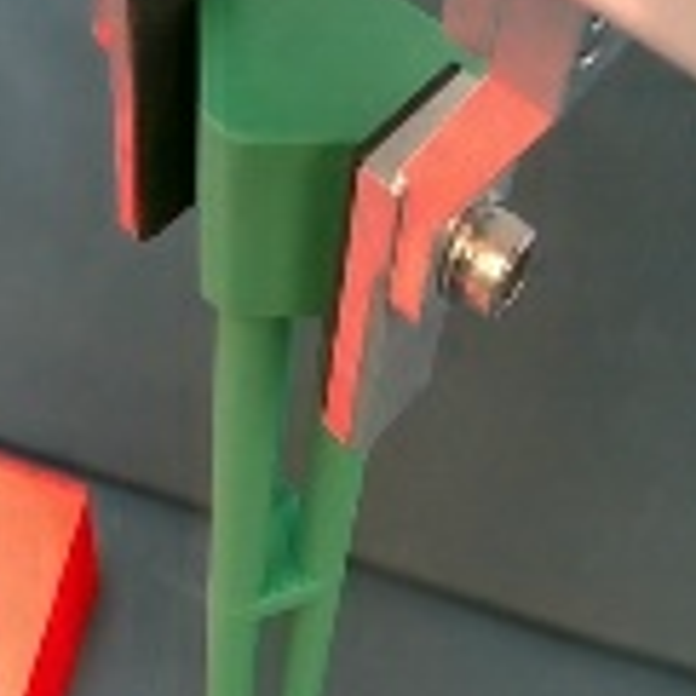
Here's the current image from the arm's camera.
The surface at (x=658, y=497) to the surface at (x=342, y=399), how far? 0.260 metres
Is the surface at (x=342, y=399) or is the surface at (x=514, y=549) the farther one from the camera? the surface at (x=514, y=549)
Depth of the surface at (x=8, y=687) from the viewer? 0.285 metres
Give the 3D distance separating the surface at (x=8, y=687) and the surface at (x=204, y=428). 0.122 metres
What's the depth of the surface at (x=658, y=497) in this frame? 0.367 metres
